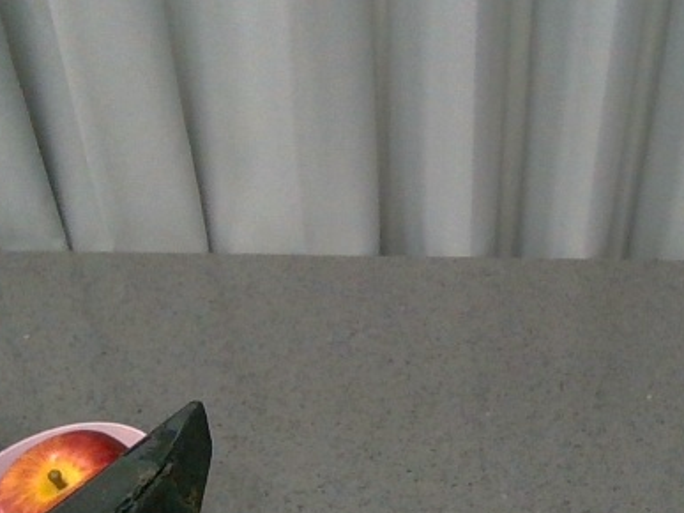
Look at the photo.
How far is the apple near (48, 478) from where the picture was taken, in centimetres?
38.2 centimetres.

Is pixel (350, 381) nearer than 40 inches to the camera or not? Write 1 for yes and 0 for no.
1

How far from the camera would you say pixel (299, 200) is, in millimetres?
710 millimetres.

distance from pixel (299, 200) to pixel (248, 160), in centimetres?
6.3 centimetres.

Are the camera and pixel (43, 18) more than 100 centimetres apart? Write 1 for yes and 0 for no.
0

